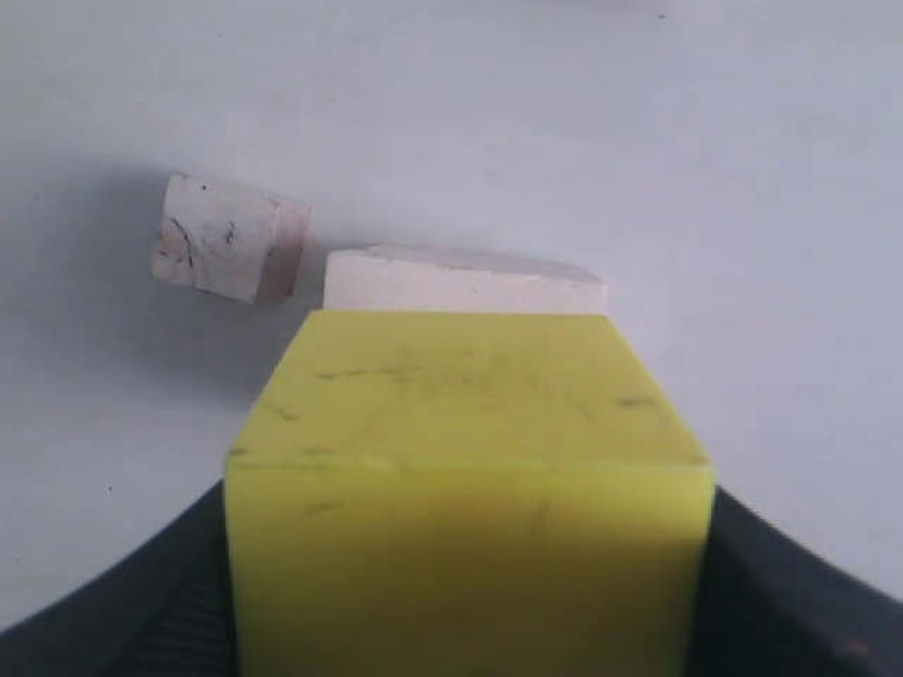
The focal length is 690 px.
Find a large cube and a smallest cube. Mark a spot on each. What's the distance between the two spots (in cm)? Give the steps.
Large cube: pixel (469, 494), depth ≈ 8.1 cm
Smallest cube: pixel (230, 239), depth ≈ 24.9 cm
Gap across the image ≈ 9.3 cm
Depth gap = 24.9 - 8.1 = 16.8 cm
Total distance = sqrt(gap across the image^2 + depth gap^2) = sqrt(9.3^2 + 16.8^2) = 19.2 cm
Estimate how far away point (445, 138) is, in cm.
27.3
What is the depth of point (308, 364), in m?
0.107
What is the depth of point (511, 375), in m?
0.104
